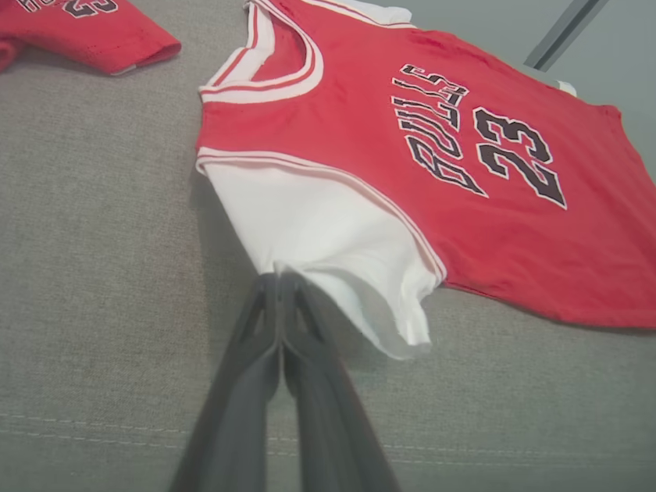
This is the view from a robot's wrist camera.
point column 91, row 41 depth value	22 cm
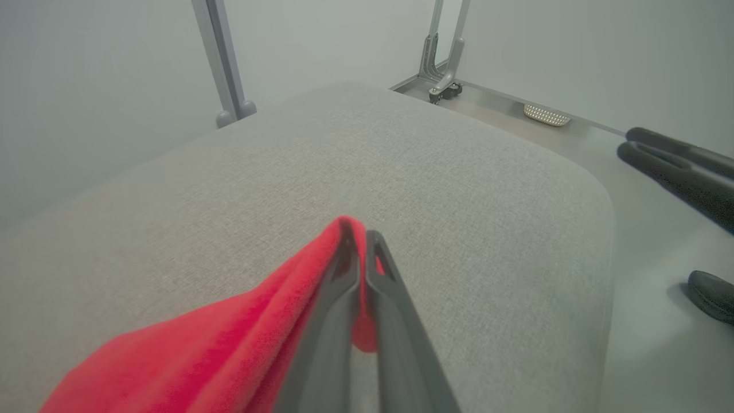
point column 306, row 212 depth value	26 cm
